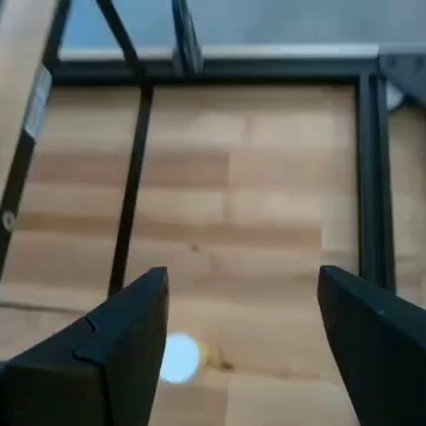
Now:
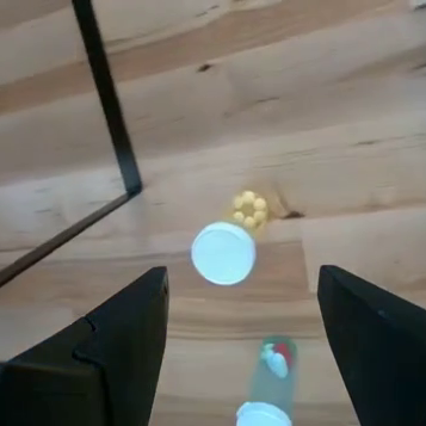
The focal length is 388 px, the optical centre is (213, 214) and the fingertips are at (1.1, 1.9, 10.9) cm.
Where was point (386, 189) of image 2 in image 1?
[295, 360]
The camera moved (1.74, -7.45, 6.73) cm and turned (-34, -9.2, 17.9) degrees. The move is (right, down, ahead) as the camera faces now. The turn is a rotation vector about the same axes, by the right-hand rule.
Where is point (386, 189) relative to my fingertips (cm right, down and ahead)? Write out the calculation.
Match in image 1: (295, 360)
Lens distortion: small
Corrected for the turn = (295, 360) rotated by (34, 9.2, -17.9) degrees = (367, 82)
Disparity in y = 82 - 189 = -107 px
Pixels from centre = 82 - 214 = -132 px
Depth = (focal length * move down - pixels from centre * move ahead) / disparity = (388 * (-7.45) - (-132) * 6.73) / (-107) = (-2890.6 - (-888.36)) / (-107) = -2002.24 / (-107) = 18.7 cm
Right of the camera = (x - centre x) * depth / focal length = (386 - 213) * 18.7 / 388 = 8.3 cm
Down from the camera = (y - centre y) * depth / focal length = (189 - 214) * 18.7 / 388 = -1.2 cm
From the fingertips = (right, down, depth) - fingertips = (8.3, -1.2, 18.7) - (1.1, 1.9, 10.9) = (7.2, -3.1, 7.8) cm
Between the fingers? no
